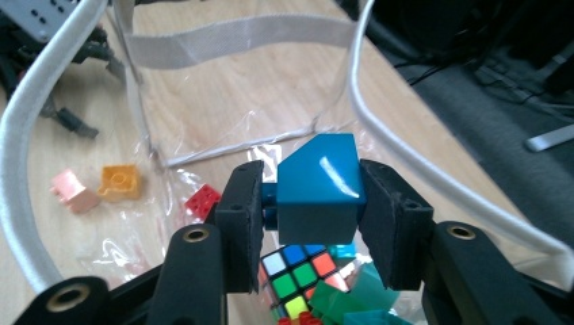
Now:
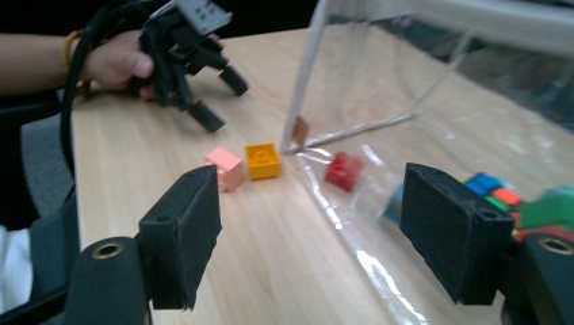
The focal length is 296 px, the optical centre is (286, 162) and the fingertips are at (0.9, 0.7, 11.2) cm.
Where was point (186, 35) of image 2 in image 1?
[27, 39]
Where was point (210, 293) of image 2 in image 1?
out of view
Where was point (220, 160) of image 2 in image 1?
[63, 189]
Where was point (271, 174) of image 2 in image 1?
[129, 197]
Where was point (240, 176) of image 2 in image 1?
[92, 200]
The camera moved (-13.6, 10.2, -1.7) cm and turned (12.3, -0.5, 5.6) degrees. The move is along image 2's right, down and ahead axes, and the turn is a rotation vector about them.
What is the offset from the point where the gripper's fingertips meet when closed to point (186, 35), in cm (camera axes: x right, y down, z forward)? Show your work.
Match in image 1: (27, 39)
Lens distortion: small
Without the rotation = (27, 39) rotated by (-12.3, 0.5, -5.6) degrees = (38, 132)
Shift in x = 38 - 186 = -148 px
Pixels from centre = 38 - 286 = -248 px
Depth = (focal length × move right - pixels from centre × move ahead) / shift = (296 × (-13.6) - (-248) × (-1.7)) / (-148) = (-4025.6 - 421.6) / (-148) = -4447.2 / (-148) = 30.0 cm
Right of the camera ≈ -10.3 cm
Down from the camera ≈ -13.0 cm
From the fingertips = (right, down, depth) - fingertips = (-10.3, -13.0, 30.0) - (0.9, 0.7, 11.2) = (-11.2, -13.7, 18.8) cm
Between the fingers? no
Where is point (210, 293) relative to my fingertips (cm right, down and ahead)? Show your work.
Match in image 1: out of view, so can't triangulate
Depth ≈ 22.2 cm
Right of the camera = (x - centre x) × depth / focal length = (210 - 286) × 22.2 / 296 = -5.7 cm
Down from the camera = (y - centre y) × depth / focal length = (293 - 162) × 22.2 / 296 = 9.8 cm
From the fingertips = (right, down, depth) - fingertips = (-5.7, 9.8, 22.2) - (0.9, 0.7, 11.2) = (-6.6, 9.1, 11.0) cm
Between the fingers? no
